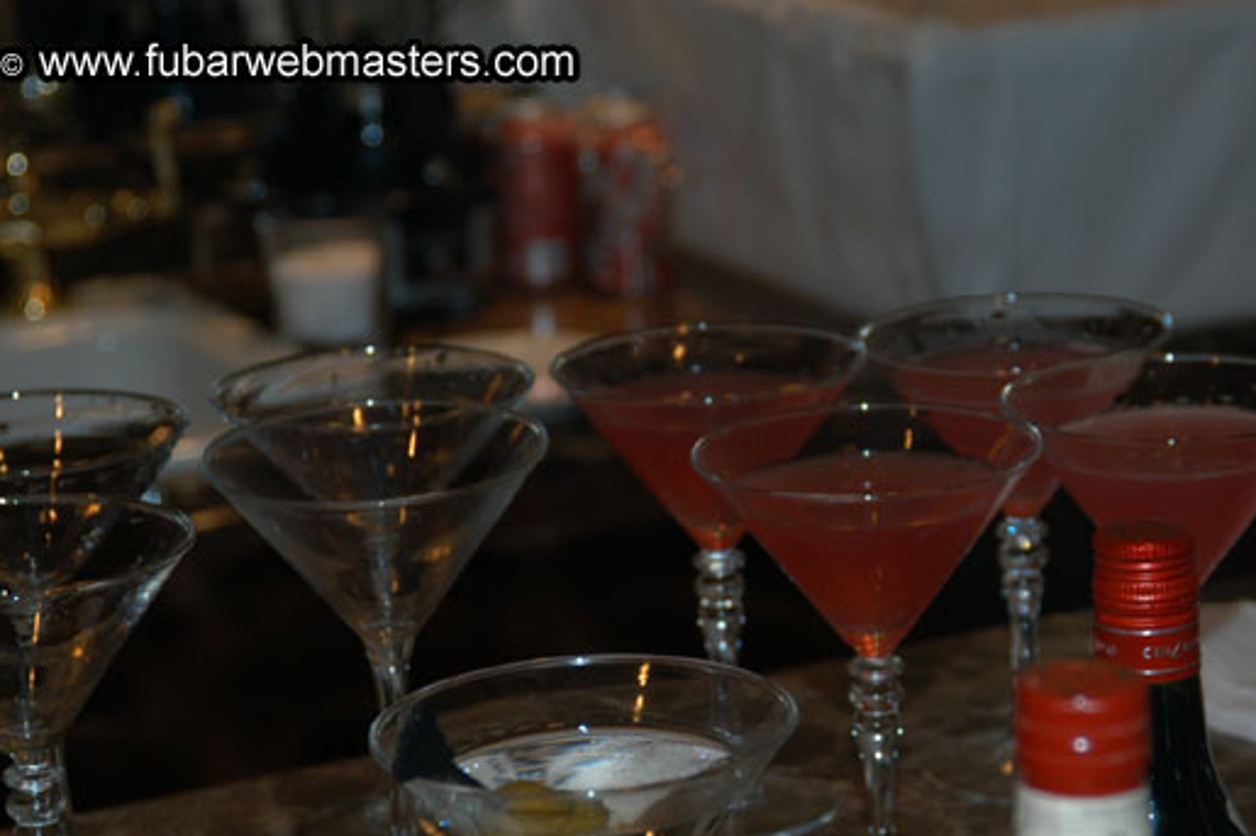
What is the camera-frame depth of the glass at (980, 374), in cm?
168.9
